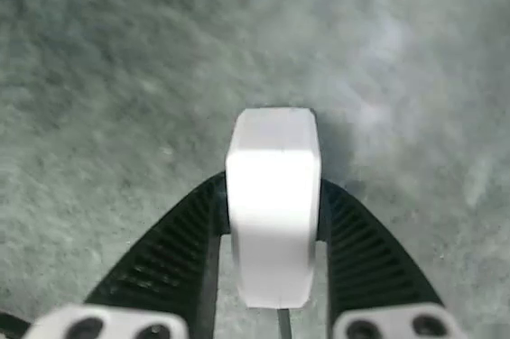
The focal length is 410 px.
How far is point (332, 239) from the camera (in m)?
0.100
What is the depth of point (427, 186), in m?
0.125
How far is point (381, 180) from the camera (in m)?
0.126
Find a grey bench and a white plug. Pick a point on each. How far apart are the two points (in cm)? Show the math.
Grey bench: pixel (433, 14), depth ~ 10.2 cm
White plug: pixel (273, 222), depth ~ 10.4 cm
Gap in the image plane ~ 6.6 cm
Depth gap = 10.4 - 10.2 = 0.2 cm
Distance = sqrt(gap in the image plane**2 + depth gap**2) = sqrt(6.6**2 + 0.2**2) = 6.6 cm
